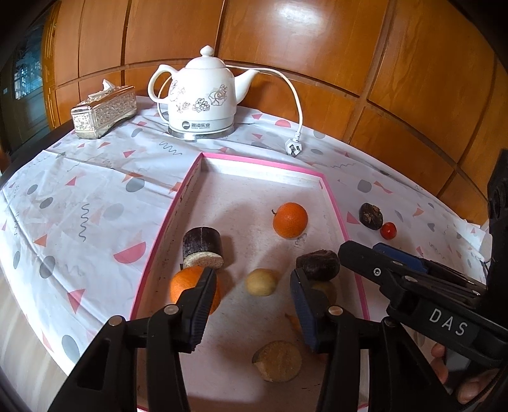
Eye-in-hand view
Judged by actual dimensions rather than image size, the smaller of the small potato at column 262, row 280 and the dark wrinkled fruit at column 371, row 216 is the small potato.
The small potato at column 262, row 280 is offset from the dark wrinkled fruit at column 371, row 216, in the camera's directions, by 6.8 inches to the left, 2.1 inches down and 4.2 inches back.
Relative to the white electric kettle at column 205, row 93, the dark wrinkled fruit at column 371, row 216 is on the right in the image.
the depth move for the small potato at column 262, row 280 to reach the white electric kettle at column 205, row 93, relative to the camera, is farther
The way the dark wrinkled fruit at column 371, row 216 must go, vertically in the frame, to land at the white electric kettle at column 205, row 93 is up.
